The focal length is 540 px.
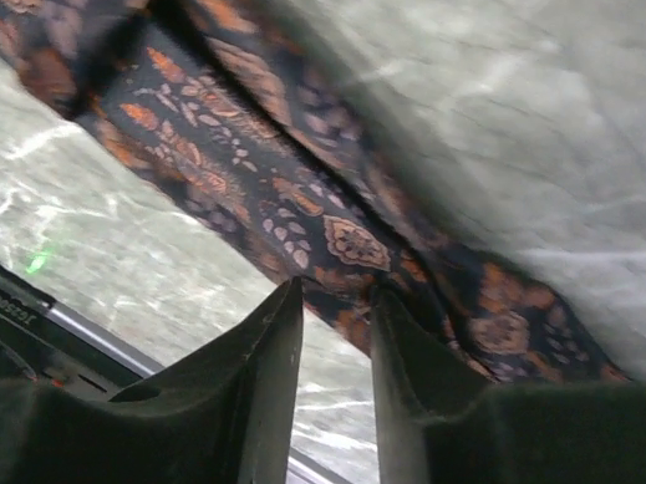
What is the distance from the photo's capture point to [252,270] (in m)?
0.170

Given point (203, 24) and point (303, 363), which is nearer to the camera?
point (203, 24)

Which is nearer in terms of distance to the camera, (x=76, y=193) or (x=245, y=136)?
(x=245, y=136)

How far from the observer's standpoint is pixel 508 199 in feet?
0.378

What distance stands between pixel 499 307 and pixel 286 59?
3.06 inches

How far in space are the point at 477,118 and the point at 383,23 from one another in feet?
0.085

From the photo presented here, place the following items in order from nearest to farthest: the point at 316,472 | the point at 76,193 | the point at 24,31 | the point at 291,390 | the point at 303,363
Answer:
the point at 24,31
the point at 291,390
the point at 76,193
the point at 303,363
the point at 316,472

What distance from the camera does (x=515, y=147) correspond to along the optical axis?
0.346 feet

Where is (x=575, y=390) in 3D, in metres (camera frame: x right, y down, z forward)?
(0.016, 0.009, 0.033)

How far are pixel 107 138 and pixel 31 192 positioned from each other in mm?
68

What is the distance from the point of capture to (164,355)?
0.242 m

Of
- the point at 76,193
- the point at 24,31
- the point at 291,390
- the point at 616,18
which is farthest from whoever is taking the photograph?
the point at 76,193

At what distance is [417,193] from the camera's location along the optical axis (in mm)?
123

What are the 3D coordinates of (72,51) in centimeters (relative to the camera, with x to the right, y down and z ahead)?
(-4.7, -3.6, 10.2)

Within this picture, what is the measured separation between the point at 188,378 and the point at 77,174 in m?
0.108

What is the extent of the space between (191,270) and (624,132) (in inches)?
5.35

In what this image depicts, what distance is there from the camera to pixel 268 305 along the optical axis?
0.123 m

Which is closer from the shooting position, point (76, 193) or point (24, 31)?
point (24, 31)

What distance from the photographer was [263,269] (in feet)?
0.508

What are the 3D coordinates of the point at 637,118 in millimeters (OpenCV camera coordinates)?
(56, -22, 92)

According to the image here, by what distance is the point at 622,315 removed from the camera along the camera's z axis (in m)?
0.127

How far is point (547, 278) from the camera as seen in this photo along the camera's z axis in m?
0.128
